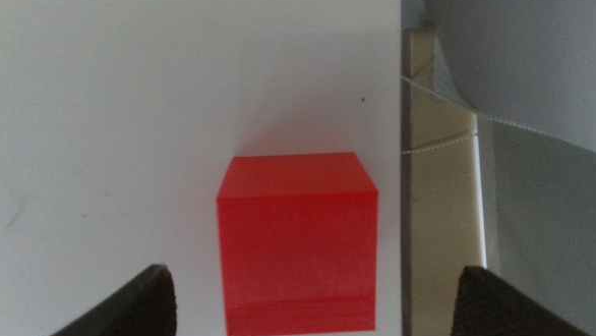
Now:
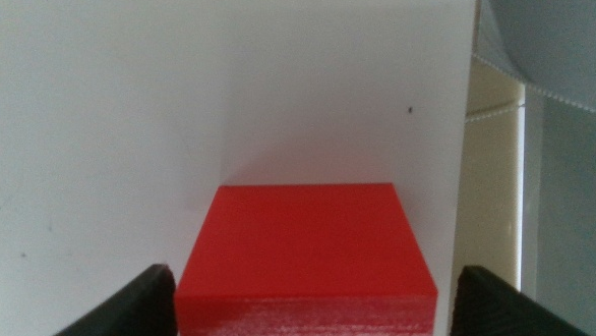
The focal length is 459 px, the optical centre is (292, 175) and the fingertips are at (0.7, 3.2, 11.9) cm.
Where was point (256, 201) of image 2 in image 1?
[260, 163]
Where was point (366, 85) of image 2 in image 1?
[332, 83]
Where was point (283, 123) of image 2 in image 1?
[276, 112]
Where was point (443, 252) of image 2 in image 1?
[391, 201]
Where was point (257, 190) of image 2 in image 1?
[260, 159]
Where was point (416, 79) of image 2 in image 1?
[366, 79]
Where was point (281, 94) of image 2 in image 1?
[274, 92]
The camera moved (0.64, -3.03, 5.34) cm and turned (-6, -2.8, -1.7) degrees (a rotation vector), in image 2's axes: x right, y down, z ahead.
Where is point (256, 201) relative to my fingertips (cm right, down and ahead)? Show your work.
Same point in image 1: (260, 163)
Lens distortion: small
With the camera's turn undone = (260, 163) rotated by (6, 2.8, 1.7) degrees = (283, 114)
Parallax in y = 114 - 201 = -87 px
Pixels from centre = 114 - 175 = -61 px
Depth = (focal length · move down - pixels from centre · move ahead) / parallax = (459 · (-3.03) - (-61) · 5.34) / (-87) = (-1390.77 - (-325.74)) / (-87) = -1065.03 / (-87) = 12.2 cm
Right of the camera = (x - centre x) · depth / focal length = (256 - 292) · 12.2 / 459 = -1.0 cm
Down from the camera = (y - centre y) · depth / focal length = (201 - 175) · 12.2 / 459 = 0.7 cm
From the fingertips = (right, down, depth) - fingertips = (-1.0, 0.7, 12.2) - (0.7, 3.2, 11.9) = (-1.7, -2.5, 0.3) cm
Between the fingers? no
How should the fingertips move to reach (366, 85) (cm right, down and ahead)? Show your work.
Same point in image 1: (332, 83)
Lens distortion: small
With the camera's turn undone = (332, 83) rotated by (6, 2.8, 1.7) degrees = (360, 33)
Parallax in y = 33 - 85 = -52 px
Pixels from centre = 33 - 175 = -142 px
Depth = (focal length · move down - pixels from centre · move ahead) / parallax = (459 · (-3.03) - (-142) · 5.34) / (-52) = (-1390.77 - (-758.28)) / (-52) = -632.49 / (-52) = 12.2 cm
Right of the camera = (x - centre x) · depth / focal length = (366 - 292) · 12.2 / 459 = 2.0 cm
Down from the camera = (y - centre y) · depth / focal length = (85 - 175) · 12.2 / 459 = -2.4 cm
From the fingertips = (right, down, depth) - fingertips = (2.0, -2.4, 12.2) - (0.7, 3.2, 11.9) = (1.3, -5.6, 0.3) cm
Between the fingers? no
